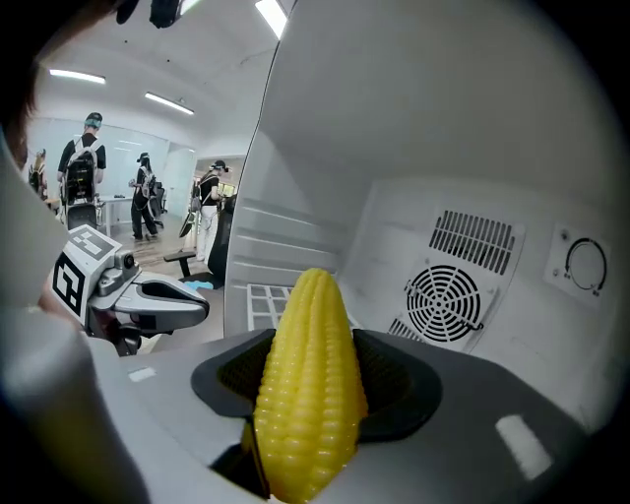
- Which one is more in the foreground, the corn or point (347,173)? Answer in JSON.
- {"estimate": "corn"}
